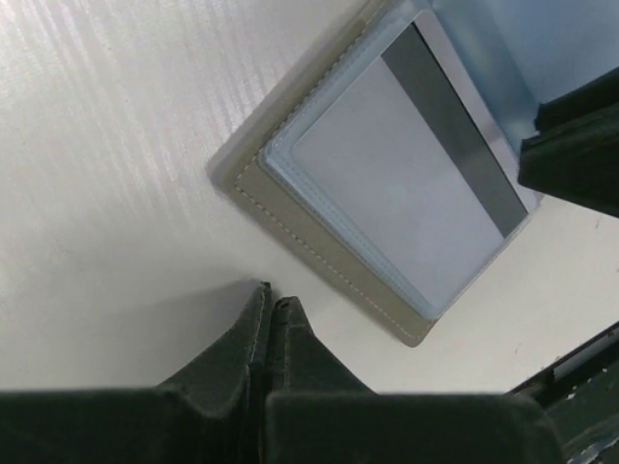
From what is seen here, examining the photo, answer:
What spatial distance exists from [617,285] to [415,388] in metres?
0.119

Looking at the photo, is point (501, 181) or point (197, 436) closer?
point (197, 436)

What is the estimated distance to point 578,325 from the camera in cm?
23.0

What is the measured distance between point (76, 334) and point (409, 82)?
0.383 feet

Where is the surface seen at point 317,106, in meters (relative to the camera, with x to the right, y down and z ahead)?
(0.002, -0.034, 0.131)

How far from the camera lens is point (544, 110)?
0.135 meters

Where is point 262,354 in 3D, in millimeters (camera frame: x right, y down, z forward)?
(-9, 25, 94)

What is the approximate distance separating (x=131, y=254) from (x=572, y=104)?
126 millimetres

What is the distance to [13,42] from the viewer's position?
0.335 ft

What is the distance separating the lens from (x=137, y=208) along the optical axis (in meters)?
0.125

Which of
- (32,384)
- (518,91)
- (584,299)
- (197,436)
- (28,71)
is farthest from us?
(584,299)

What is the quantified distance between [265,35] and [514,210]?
0.106 meters

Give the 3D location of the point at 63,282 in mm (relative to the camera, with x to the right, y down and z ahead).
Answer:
(-65, 13, 123)

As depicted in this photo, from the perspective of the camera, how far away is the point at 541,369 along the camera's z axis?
230mm

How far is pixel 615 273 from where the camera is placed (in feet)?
0.744

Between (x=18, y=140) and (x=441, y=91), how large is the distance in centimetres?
11.2

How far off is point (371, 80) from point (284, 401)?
0.113 metres

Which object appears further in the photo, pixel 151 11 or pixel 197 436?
pixel 151 11

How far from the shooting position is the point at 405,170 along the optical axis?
0.146 meters

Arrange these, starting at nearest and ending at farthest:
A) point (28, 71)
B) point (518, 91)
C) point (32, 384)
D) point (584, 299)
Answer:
point (28, 71) < point (32, 384) < point (518, 91) < point (584, 299)

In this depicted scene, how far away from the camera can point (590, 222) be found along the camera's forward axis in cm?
20.5

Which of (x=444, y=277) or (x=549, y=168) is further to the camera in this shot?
(x=444, y=277)

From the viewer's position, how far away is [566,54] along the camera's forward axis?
0.154 m
